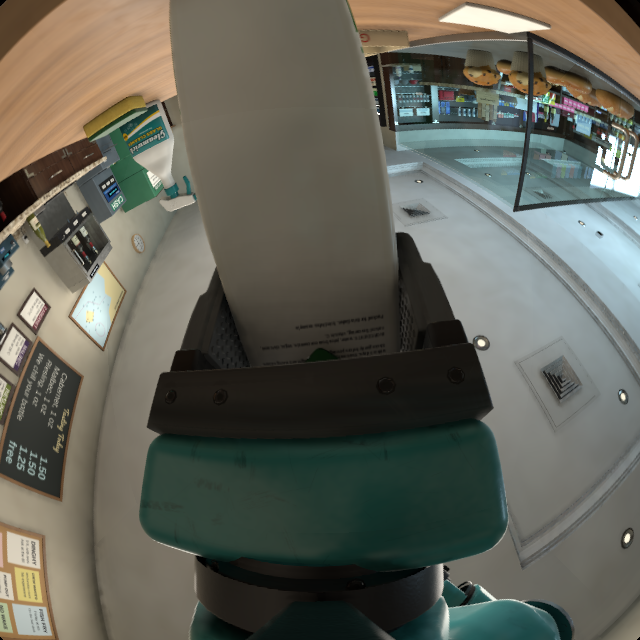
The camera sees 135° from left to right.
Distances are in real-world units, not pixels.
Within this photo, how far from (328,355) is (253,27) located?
0.424 feet

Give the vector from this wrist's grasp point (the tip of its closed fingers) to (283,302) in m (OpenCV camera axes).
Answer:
(-0.012, 0.015, -0.030)

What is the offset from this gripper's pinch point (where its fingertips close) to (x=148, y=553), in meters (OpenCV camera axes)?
(-1.149, 1.589, 0.942)

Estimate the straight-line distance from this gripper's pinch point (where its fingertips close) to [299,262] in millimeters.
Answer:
38

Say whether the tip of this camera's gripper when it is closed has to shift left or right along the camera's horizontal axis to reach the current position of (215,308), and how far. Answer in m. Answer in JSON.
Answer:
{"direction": "left", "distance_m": 0.039}

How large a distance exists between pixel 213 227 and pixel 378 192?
0.06m

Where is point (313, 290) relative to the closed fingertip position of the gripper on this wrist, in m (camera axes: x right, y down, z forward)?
(-0.001, 0.011, -0.033)

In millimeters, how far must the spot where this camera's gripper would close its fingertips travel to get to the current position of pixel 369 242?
46

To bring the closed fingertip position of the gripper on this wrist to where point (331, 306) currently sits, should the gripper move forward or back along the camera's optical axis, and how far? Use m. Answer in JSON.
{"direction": "back", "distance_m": 0.030}

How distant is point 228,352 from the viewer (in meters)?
0.10

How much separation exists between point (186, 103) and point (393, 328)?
0.379 ft

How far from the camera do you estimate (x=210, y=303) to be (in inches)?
3.99

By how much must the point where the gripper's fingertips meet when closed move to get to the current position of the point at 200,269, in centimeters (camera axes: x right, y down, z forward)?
(-143.9, -58.7, 289.1)

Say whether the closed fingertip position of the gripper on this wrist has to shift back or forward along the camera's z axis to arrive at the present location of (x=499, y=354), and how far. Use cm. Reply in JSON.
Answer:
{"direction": "forward", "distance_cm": 167.4}

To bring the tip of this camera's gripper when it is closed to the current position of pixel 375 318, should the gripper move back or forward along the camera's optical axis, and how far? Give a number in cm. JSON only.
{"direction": "back", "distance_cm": 2.8}

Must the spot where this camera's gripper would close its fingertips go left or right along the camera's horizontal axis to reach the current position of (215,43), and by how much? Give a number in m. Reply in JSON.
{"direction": "left", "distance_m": 0.034}

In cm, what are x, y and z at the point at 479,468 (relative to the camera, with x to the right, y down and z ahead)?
(3.4, 3.1, 4.5)

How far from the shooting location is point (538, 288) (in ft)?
6.96

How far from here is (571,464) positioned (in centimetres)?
109.9

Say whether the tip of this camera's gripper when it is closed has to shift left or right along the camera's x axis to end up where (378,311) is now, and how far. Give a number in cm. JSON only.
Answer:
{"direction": "right", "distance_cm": 2.4}
